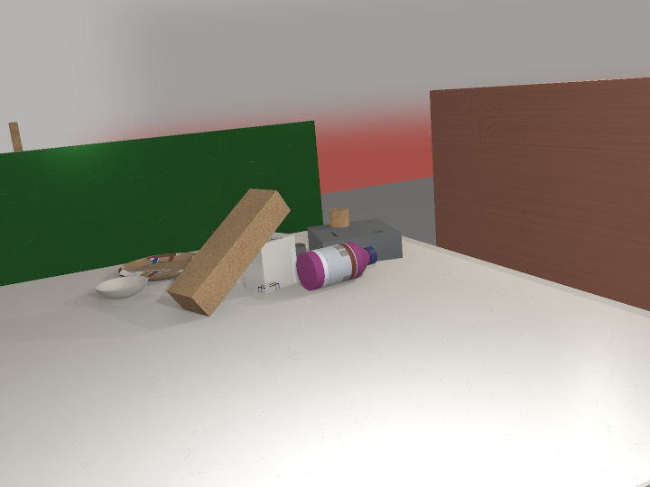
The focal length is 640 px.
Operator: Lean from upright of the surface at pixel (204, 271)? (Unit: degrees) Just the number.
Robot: 56
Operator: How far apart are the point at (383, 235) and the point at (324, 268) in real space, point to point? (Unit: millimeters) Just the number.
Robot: 192
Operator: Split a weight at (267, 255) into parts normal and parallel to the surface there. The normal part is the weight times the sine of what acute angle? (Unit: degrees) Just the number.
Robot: 0
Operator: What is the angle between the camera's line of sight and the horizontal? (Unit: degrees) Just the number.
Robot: 13
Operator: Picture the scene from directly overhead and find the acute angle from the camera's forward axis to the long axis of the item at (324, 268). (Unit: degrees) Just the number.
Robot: 58
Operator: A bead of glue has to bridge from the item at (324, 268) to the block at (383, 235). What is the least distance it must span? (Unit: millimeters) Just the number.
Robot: 51
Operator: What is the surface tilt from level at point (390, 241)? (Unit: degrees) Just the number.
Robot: 90
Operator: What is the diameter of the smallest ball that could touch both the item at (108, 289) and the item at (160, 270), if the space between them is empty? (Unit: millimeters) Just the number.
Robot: 12
